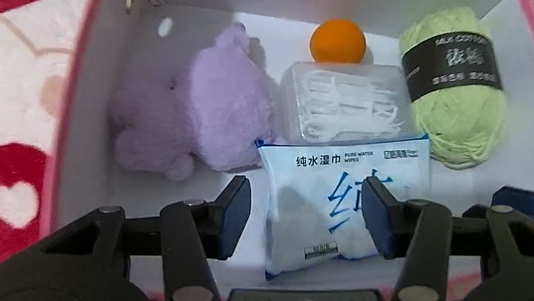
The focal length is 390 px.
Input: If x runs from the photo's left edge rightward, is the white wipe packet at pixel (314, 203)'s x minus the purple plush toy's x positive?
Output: yes
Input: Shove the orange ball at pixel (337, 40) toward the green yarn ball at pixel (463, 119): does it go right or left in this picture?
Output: right
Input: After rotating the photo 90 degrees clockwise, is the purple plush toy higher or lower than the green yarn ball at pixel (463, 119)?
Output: higher
